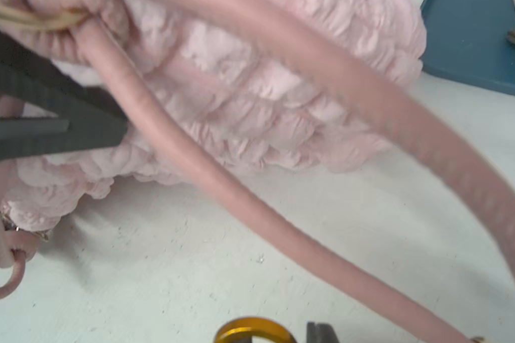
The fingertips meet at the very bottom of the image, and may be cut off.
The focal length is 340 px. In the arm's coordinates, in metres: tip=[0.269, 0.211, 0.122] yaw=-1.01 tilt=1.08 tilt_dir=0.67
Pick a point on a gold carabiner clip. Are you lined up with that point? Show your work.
Gold carabiner clip: at (253, 324)
Spot straight below the gripper: (263, 338)
Error right in the image: about -0.001 m
Error up in the image: about 0.003 m
Image right, in the arm's axes = (cos(yaw), sin(yaw)) = (cos(-1.01), sin(-1.01)) = (0.532, -0.847)
Image up, in the arm's axes = (-sin(yaw), cos(yaw)) = (0.847, 0.532)
Move = error right * image right + error up * image up = -0.001 * (0.532, -0.847) + 0.003 * (0.847, 0.532) = (0.002, 0.002) m
Goal = tip + move = (0.269, 0.211) + (0.002, 0.002) = (0.271, 0.213) m
Distance to move = sqrt(0.002^2 + 0.002^2) = 0.003 m
Lined up (within 0.02 m)? 0.003 < 0.02, so yes
